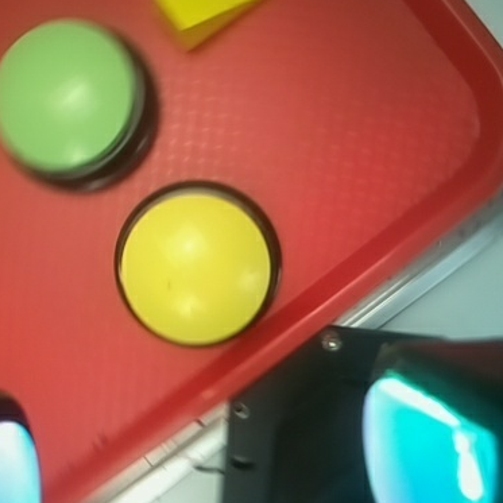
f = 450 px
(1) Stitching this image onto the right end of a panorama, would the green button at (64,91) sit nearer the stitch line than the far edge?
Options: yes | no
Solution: yes
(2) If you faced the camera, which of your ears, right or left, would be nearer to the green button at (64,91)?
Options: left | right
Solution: right
